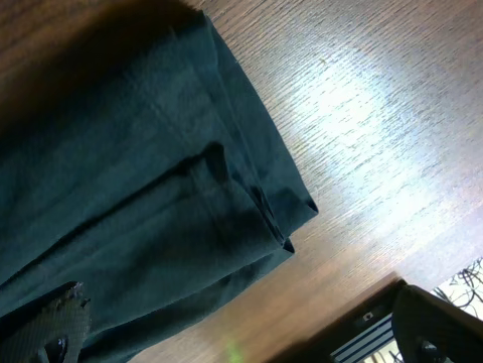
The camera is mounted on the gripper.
In which direction and by how much should the end effector translate sideways to align with the cloth near (144, 202)? Measure in meters. -> left 0.051
Determine if the end effector, advanced 0.2 m along its pointing direction, would still be short of the cloth near (144, 202). -> No.
